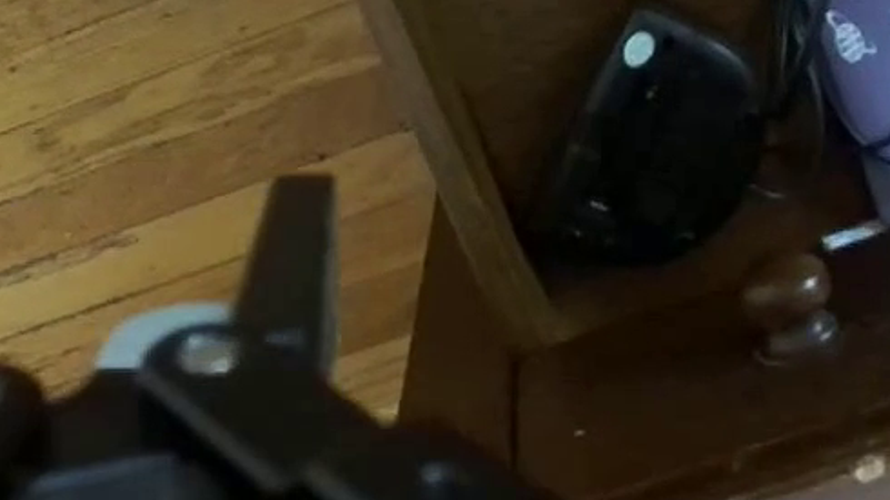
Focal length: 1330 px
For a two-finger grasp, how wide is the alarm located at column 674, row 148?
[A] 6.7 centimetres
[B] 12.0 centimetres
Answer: A
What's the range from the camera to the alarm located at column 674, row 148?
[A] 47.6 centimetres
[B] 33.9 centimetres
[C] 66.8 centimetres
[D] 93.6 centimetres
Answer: A
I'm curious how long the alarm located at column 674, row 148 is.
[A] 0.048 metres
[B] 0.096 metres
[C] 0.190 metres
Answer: B
